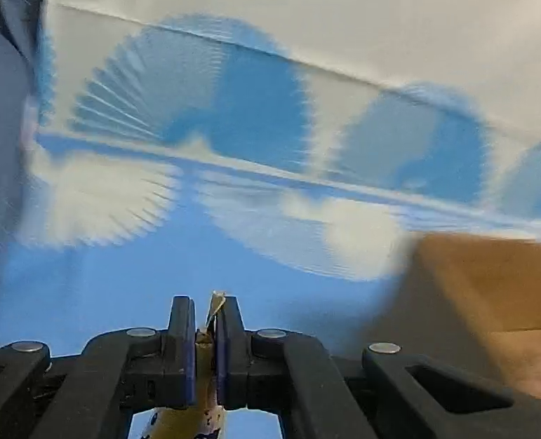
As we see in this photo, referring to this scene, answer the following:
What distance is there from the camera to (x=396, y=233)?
25.31 inches

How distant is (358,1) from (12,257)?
478 millimetres

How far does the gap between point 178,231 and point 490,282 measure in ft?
1.007

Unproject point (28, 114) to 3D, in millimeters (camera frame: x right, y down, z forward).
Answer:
(-228, -98, 450)

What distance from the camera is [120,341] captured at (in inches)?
3.86

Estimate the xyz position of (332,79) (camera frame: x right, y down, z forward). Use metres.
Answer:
(0.076, -0.166, 0.608)

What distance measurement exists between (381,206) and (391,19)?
0.239 meters

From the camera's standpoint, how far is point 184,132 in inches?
22.59

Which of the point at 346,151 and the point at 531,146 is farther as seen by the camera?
the point at 531,146

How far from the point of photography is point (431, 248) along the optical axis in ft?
1.184

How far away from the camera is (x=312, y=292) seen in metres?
0.505

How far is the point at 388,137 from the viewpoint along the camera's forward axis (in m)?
0.659

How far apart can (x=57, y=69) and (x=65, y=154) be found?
0.311ft

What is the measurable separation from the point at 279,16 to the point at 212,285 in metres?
0.311

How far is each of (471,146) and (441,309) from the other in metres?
0.444

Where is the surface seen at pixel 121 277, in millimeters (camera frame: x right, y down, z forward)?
(-129, 52, 441)

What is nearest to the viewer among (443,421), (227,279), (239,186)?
(443,421)

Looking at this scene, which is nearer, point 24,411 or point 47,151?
point 24,411

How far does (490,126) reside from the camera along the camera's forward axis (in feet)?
2.321

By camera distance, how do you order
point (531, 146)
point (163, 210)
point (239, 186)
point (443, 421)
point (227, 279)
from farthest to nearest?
point (531, 146)
point (239, 186)
point (163, 210)
point (227, 279)
point (443, 421)

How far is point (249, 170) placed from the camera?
61.3cm

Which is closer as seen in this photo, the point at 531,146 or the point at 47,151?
the point at 47,151

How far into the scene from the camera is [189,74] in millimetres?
552
